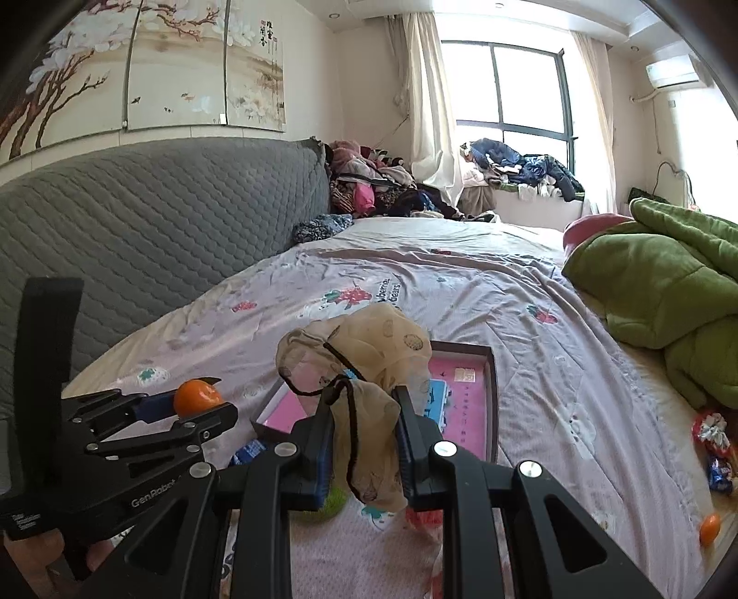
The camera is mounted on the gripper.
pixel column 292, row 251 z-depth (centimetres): 107.7
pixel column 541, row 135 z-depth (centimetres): 227.4
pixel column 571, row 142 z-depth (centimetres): 213.9
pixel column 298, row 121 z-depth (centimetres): 165.2
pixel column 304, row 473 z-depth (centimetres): 7.0
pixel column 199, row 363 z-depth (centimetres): 47.7
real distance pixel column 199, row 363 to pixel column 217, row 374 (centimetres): 6.5
